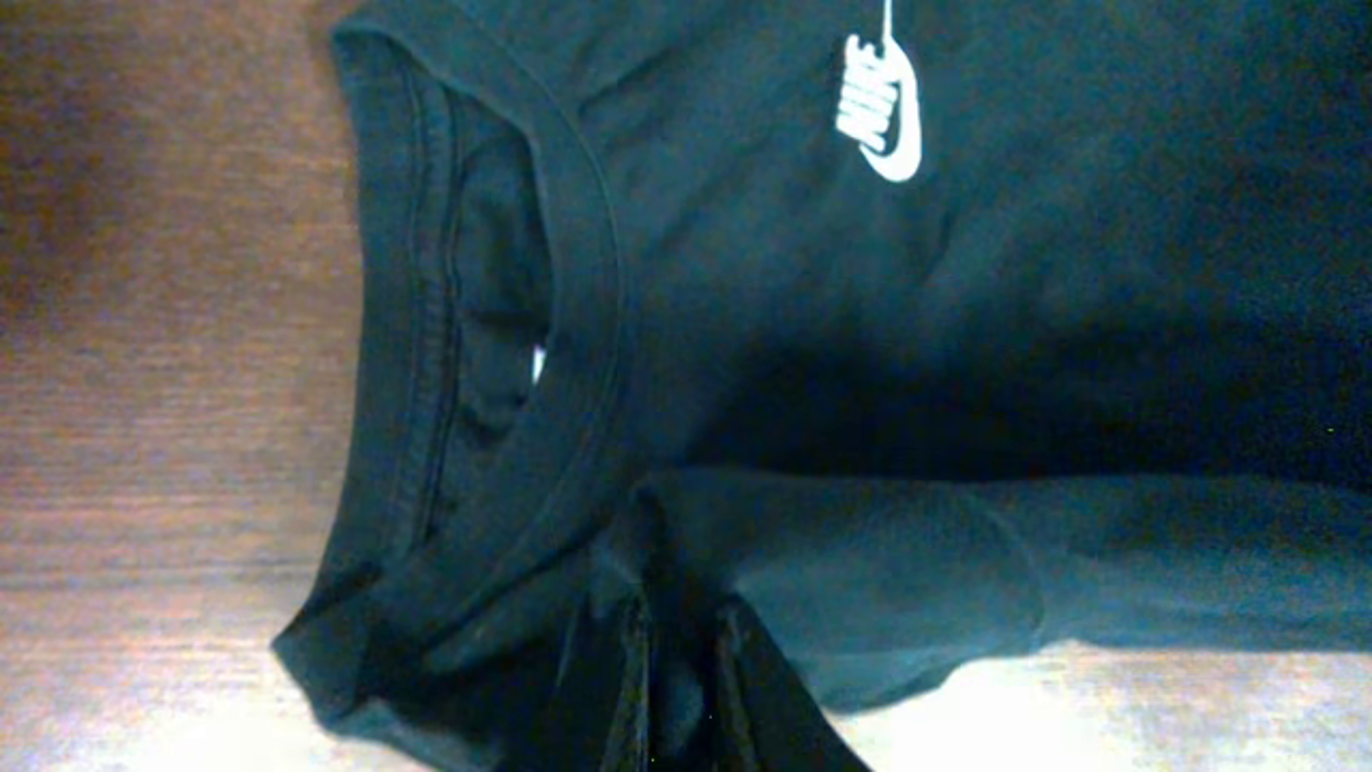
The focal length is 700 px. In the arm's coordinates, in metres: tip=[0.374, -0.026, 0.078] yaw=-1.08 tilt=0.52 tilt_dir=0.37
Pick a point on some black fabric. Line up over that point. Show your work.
Black fabric: pixel (931, 425)
Spot straight below the gripper: (661, 535)
Error right in the picture ≈ 0.074 m
Error up in the picture ≈ 0.030 m
Picture right, in the arm's axes = (cos(yaw), sin(yaw)) = (cos(-1.08), sin(-1.08)) = (0.471, -0.882)
Picture up, in the arm's axes = (-sin(yaw), cos(yaw)) = (0.882, 0.471)
Move = error right × picture right + error up × picture up = 0.074 × (0.471, -0.882) + 0.030 × (0.882, 0.471) = (0.061, -0.051) m
New position = tip + move = (0.374, -0.026) + (0.061, -0.051) = (0.435, -0.077) m
Length of the move = √(0.061² + (-0.051)²) = 0.080 m
Lined up before moving (within 0.02 m)? 0.080 ≥ 0.02, so no
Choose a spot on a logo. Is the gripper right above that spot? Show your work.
Logo: pixel (880, 97)
Spot straight below the gripper: (661, 535)
Error right in the picture ≈ 0.057 m
Error up in the picture ≈ 0.119 m
Picture right, in the arm's axes = (cos(yaw), sin(yaw)) = (cos(-1.08), sin(-1.08)) = (0.471, -0.882)
Picture up, in the arm's axes = (-sin(yaw), cos(yaw)) = (0.882, 0.471)
Move = error right × picture right + error up × picture up = 0.057 × (0.471, -0.882) + 0.119 × (0.882, 0.471) = (0.132, 0.006) m
New position = tip + move = (0.374, -0.026) + (0.132, 0.006) = (0.506, -0.020) m
Length of the move = √(0.132² + 0.006²) = 0.132 m
Lined up (within 0.02 m)? 0.132 ≥ 0.02, so no
